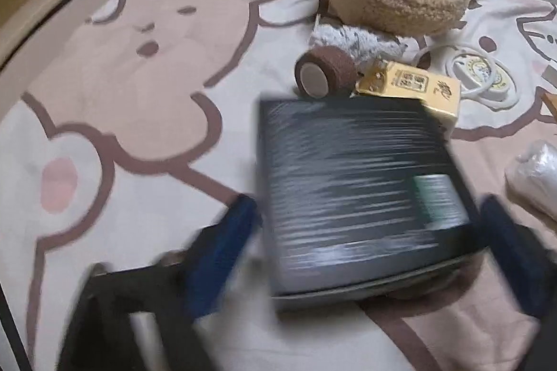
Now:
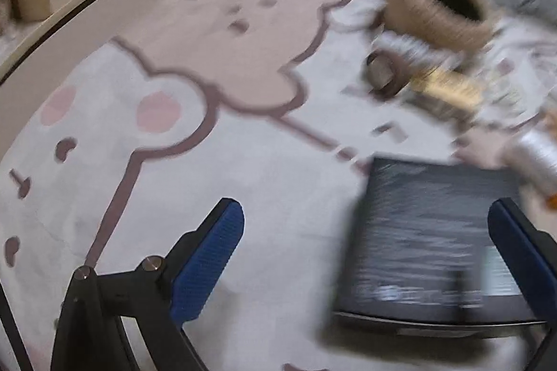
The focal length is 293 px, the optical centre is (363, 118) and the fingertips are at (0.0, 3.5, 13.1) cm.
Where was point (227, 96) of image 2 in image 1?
[123, 151]
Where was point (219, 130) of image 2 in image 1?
[114, 201]
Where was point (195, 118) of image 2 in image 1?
[90, 188]
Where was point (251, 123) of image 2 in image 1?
[150, 184]
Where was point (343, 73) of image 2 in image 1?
[270, 88]
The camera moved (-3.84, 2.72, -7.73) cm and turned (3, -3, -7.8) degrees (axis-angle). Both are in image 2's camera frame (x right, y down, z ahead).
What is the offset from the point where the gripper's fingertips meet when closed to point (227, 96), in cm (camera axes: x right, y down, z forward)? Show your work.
In image 1: (123, 151)
Lens distortion: too large to triangulate
Depth ≈ 23.2 cm
Right of the camera ≈ -11.8 cm
Down from the camera ≈ -1.8 cm
Offset = (right, down, depth) - fingertips = (-11.8, -1.8, 23.2) - (0.0, 3.5, 13.1) = (-11.8, -5.3, 10.1) cm
Would the fingertips close on that exact spot? no
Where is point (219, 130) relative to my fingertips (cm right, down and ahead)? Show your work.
In image 1: (114, 201)
Lens distortion: too large to triangulate
Depth ≈ 20.6 cm
Right of the camera ≈ -11.1 cm
Down from the camera ≈ 1.0 cm
Offset = (right, down, depth) - fingertips = (-11.1, 1.0, 20.6) - (0.0, 3.5, 13.1) = (-11.1, -2.5, 7.5) cm
Would the fingertips close on that exact spot? no
